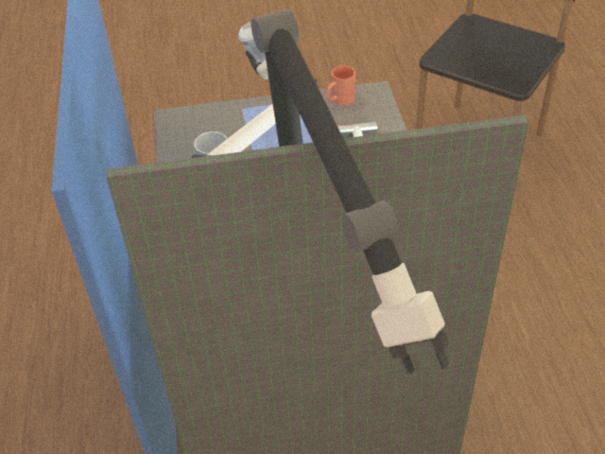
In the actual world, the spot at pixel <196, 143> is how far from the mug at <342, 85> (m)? 0.46 metres or so.
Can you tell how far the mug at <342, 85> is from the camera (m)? 2.27 metres or so.
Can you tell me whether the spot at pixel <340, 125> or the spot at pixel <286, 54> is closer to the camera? The spot at pixel <286, 54> is nearer the lens.
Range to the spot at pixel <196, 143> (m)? I'd estimate 2.10 metres.
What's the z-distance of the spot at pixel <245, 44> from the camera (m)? The camera is 2.14 metres from the spot at pixel <245, 44>.
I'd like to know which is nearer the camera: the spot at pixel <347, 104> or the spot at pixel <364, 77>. The spot at pixel <347, 104>, it seems.
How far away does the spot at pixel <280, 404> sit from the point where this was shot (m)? Estimated at 1.87 metres.
